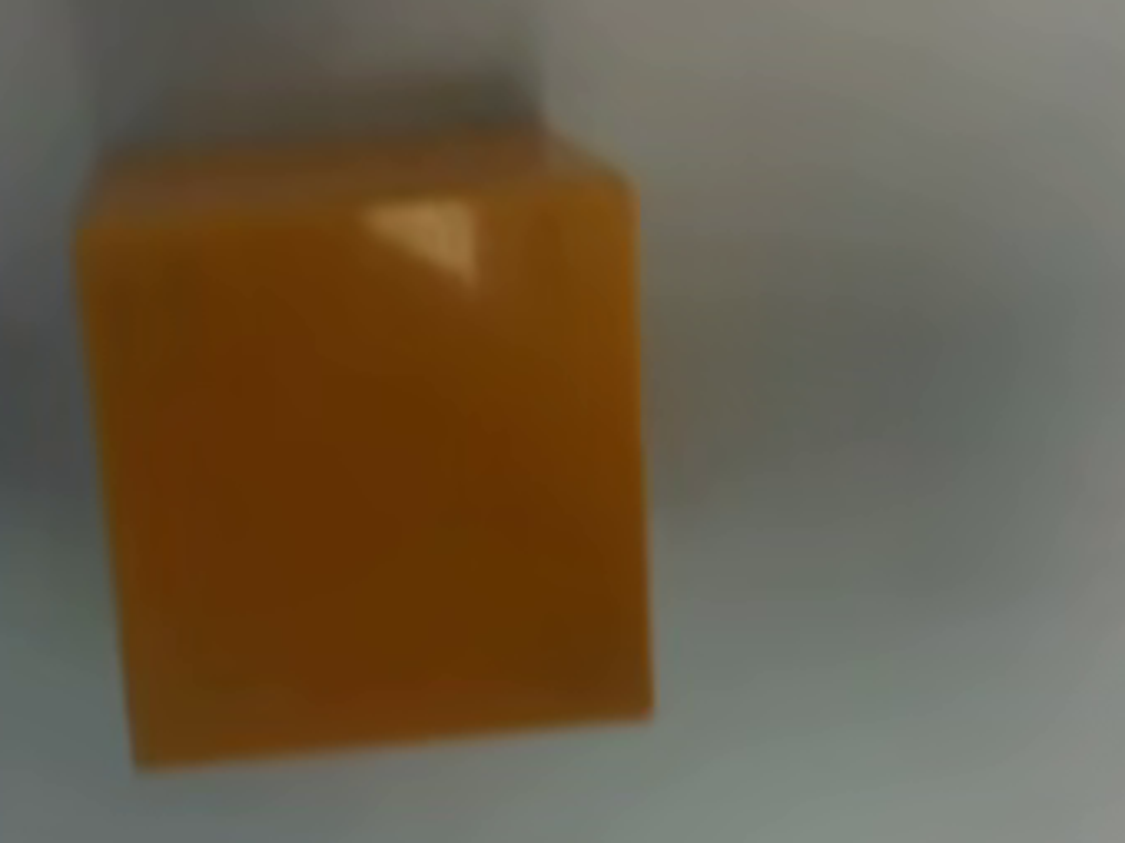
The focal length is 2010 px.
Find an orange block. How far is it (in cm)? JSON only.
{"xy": [366, 383], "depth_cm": 14.5}
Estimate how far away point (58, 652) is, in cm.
19.1
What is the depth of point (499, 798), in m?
0.200
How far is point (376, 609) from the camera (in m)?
0.150
